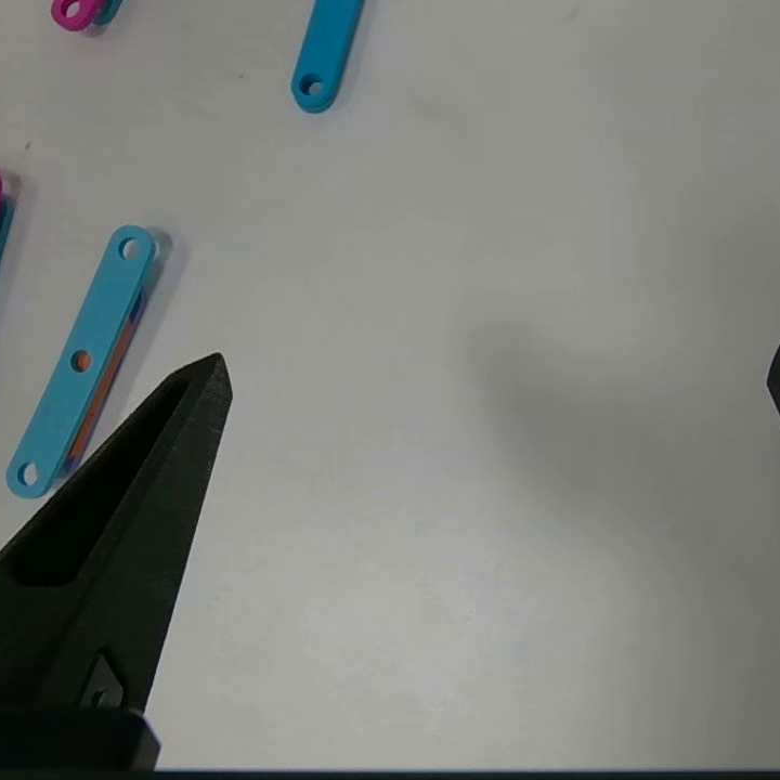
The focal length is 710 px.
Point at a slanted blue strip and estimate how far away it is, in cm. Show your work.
Location: (120, 277)
Endpoints: (23, 496), (142, 229)
Apparent size = sqrt((142 - 23)^2 + (496 - 229)^2) = 292 px
Physical size: about 11.7 cm
Distance = focal length * physical size / apparent size = 710 * 11.7 / 292 = 28.4 cm
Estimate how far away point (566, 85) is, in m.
0.28
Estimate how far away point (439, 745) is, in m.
0.25
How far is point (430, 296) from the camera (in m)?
0.28
